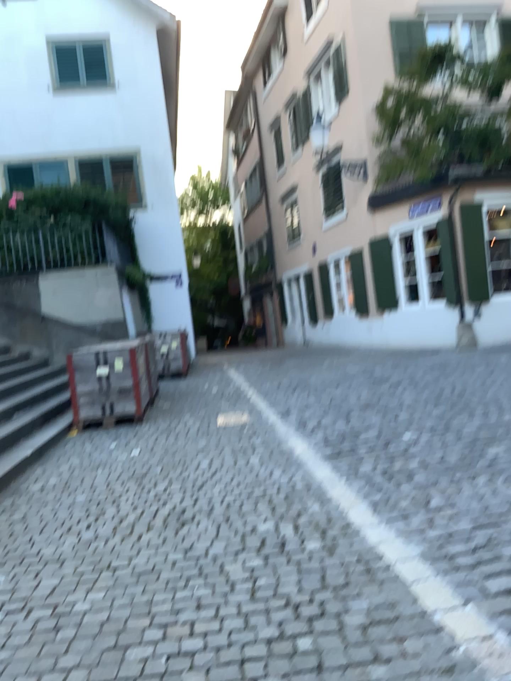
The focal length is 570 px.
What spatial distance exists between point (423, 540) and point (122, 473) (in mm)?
2639

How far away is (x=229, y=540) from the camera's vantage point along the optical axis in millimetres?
3207

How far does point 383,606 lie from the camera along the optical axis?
2.37 metres

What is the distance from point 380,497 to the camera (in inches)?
140

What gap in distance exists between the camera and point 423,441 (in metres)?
4.57

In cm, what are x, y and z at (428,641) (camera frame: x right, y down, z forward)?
(64, 113, 211)

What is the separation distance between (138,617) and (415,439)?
2878mm

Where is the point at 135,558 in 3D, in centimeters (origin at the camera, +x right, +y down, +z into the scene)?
(-63, 121, 307)

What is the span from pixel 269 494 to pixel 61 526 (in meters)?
1.36

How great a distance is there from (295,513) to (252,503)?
0.37m

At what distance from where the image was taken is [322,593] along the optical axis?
2.53 metres

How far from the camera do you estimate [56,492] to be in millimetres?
4406

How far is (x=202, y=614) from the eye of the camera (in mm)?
2445

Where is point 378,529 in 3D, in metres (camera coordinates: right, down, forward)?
(0.67, 1.07, 3.12)

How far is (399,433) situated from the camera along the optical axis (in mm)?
4906

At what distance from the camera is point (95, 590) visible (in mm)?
2750
